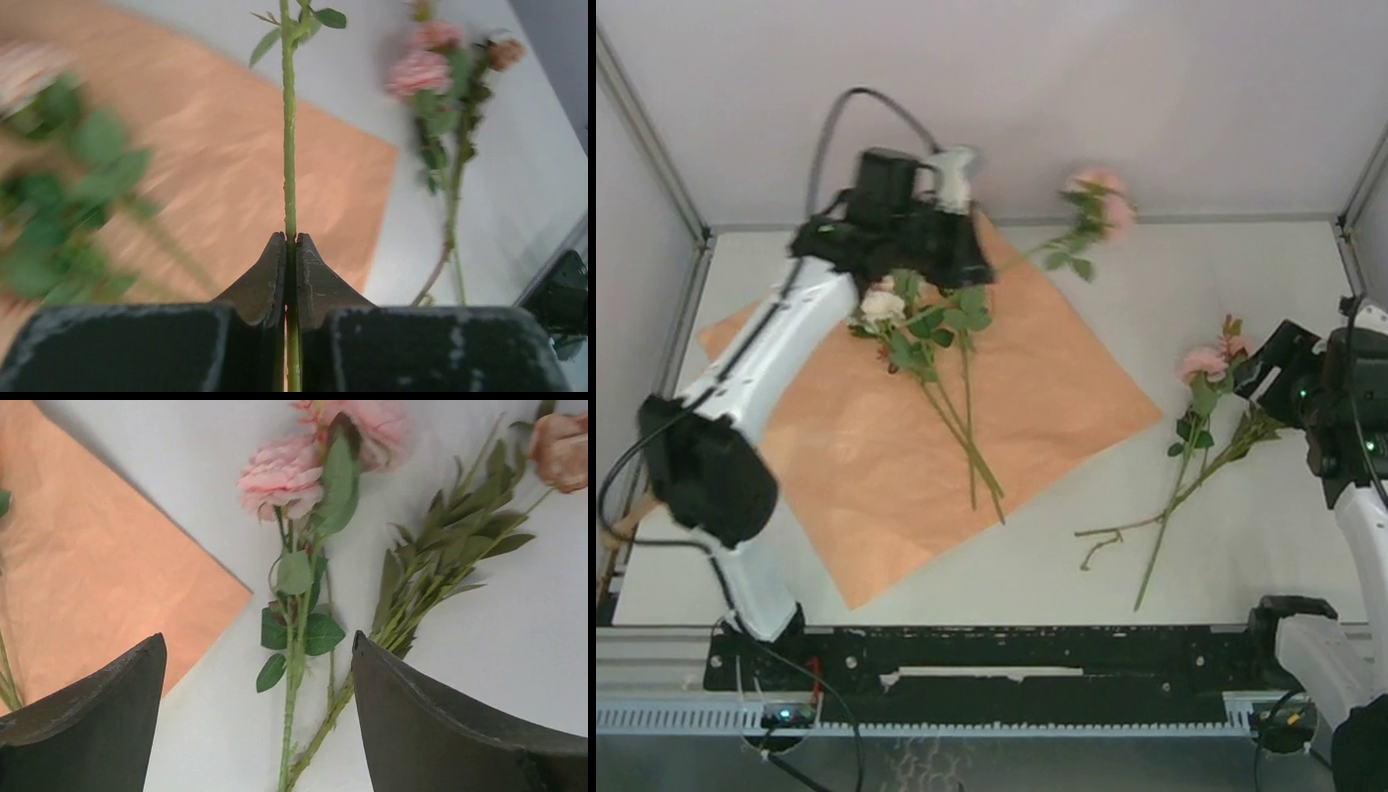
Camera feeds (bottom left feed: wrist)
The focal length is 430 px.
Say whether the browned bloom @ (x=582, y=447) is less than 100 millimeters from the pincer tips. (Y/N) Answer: N
